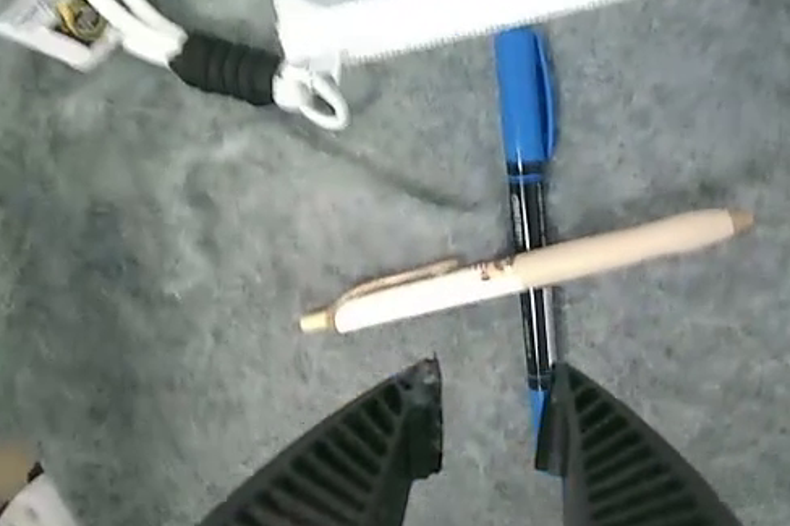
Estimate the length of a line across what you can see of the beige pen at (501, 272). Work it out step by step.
Physical span ≈ 14.8 cm
Opposite edges: (299, 319), (750, 215)
Apparent span = √((750 - 299)² + (319 - 215)²) = 463 px
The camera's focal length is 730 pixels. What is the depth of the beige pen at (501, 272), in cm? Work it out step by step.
Depth = focal length · physical span / apparent span = 730 · 14.8 / 463 = 23.3 cm
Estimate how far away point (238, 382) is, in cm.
25.6
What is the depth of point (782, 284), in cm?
23.2
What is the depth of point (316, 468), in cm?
10.2
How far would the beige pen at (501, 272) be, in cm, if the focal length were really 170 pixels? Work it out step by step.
Depth = focal length · physical span / apparent span = 170 · 14.8 / 463 = 5.4 cm
